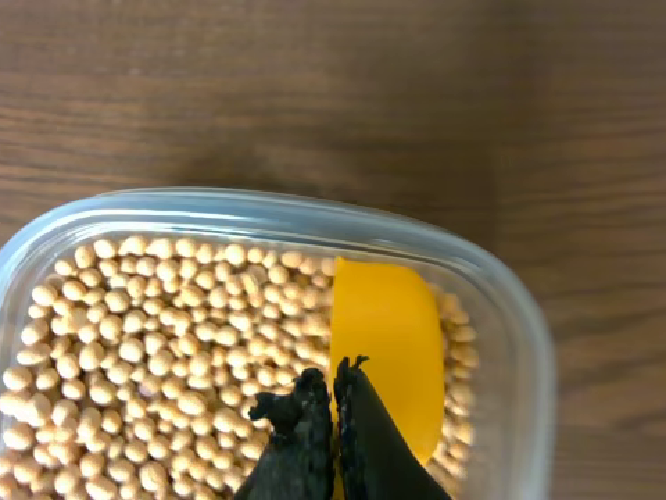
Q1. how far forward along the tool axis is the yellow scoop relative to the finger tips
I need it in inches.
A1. 1.0

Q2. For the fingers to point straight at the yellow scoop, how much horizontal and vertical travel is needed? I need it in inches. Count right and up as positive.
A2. [0.7, 0.2]

